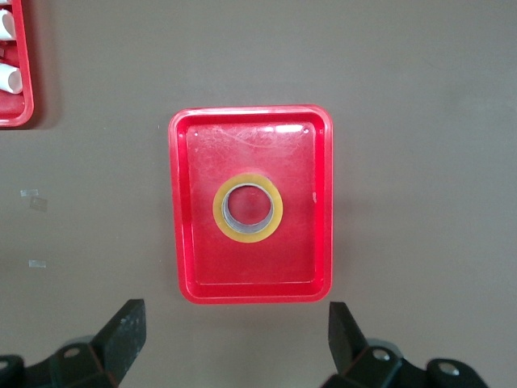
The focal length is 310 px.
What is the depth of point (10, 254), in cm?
56.8
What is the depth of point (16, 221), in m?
0.56
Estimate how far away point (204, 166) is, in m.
0.54
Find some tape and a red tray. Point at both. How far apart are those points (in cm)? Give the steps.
Tape: at (241, 232), depth ≈ 50.5 cm
Red tray: at (268, 153), depth ≈ 53.5 cm
Offset across the image ≈ 13.9 cm
Depth offset = 53.5 − 50.5 = 3.0 cm
Straight-line distance = √(offset across the image² + depth offset²) = √(13.9² + 3.0²) = 14.2 cm
